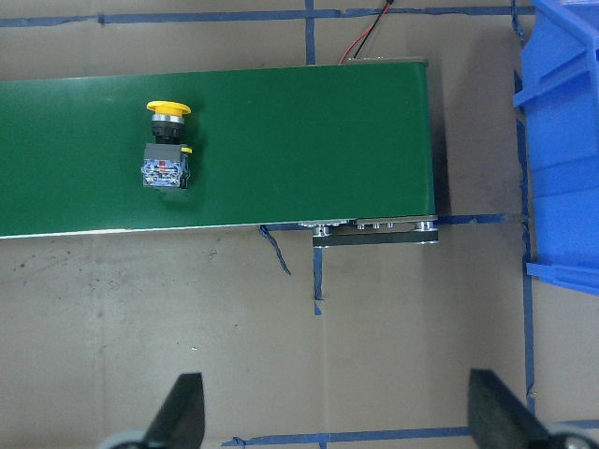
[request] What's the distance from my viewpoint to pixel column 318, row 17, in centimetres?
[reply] 49.3 centimetres
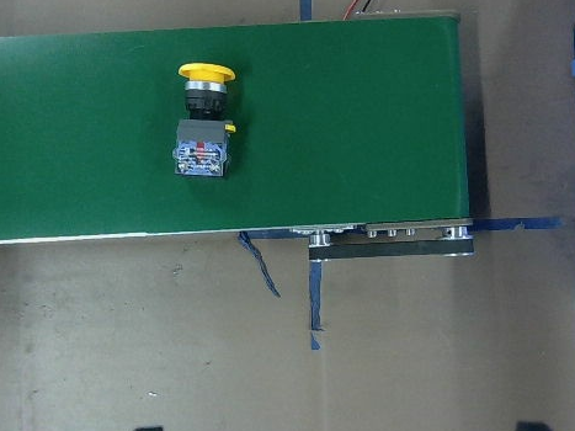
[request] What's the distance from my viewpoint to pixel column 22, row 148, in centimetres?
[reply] 41.9 centimetres
